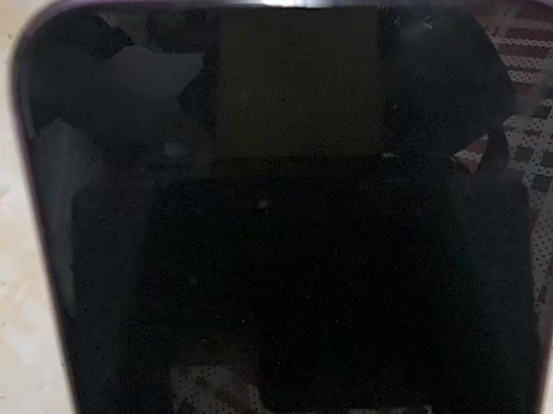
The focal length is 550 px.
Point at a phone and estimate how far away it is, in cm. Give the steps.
Pixel: (302, 160)
Endpoints: (58, 325), (552, 325)
Span in pixels = 552 - 58 = 494 px
Actual span ≈ 7.3 cm
Depth = focal length × actual span / span in pixels = 550 × 7.3 / 494 = 8.1 cm
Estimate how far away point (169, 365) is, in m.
0.081
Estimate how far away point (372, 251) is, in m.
0.078
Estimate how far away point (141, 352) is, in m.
0.081
